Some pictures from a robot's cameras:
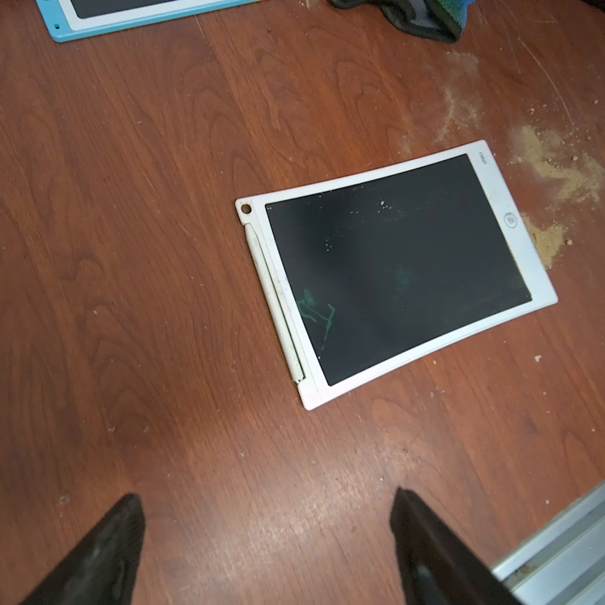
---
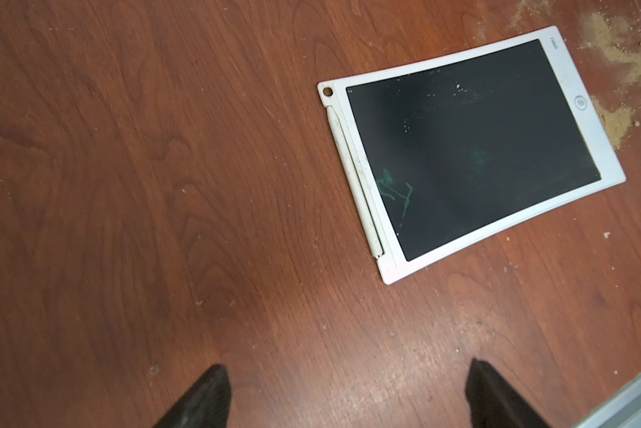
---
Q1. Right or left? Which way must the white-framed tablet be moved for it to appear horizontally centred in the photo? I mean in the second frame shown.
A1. left

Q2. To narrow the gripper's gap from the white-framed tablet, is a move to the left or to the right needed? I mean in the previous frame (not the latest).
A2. right

